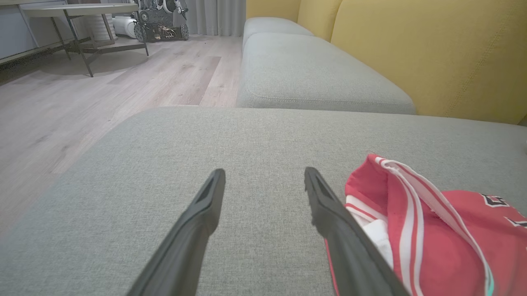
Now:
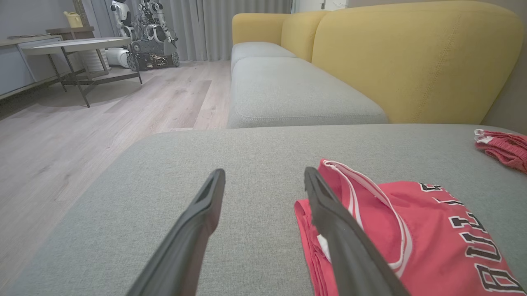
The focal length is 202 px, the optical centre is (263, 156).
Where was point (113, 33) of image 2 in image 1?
out of view
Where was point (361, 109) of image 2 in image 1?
[388, 97]
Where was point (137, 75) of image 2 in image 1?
[144, 46]
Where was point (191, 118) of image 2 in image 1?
[197, 95]
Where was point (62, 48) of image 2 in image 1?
[65, 11]
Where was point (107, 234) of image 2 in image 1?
[80, 229]
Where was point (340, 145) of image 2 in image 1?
[371, 137]
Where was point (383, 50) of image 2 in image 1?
[418, 31]
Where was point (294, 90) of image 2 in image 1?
[313, 70]
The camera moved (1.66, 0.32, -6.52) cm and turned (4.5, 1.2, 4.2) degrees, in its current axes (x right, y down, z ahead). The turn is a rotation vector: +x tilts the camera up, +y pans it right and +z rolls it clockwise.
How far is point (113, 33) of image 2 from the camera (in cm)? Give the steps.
Match in image 1: out of view, so can't triangulate
Depth by eye ≈ 292.9 cm
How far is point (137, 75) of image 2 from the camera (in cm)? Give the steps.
Match in image 1: (144, 46)
Lens distortion: small
Without the rotation = (144, 46) rotated by (-4.5, -1.2, -4.2) degrees = (136, 73)
Parallax in y = 73 − 75 = -2 px, too small to triangulate
Depth by eye ≈ 212.1 cm
